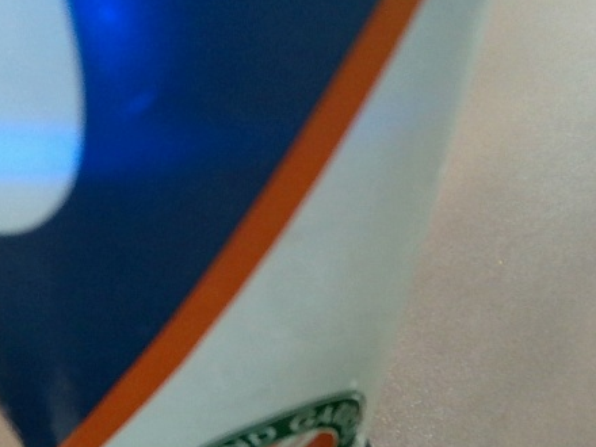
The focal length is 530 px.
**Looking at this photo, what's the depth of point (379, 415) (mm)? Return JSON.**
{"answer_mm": 199}

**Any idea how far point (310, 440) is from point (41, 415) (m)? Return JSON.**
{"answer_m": 0.04}

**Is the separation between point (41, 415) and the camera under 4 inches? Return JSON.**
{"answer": true}

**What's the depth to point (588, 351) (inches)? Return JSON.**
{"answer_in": 9}

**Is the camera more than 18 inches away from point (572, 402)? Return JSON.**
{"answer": false}

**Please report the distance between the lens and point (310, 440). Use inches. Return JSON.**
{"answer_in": 3}

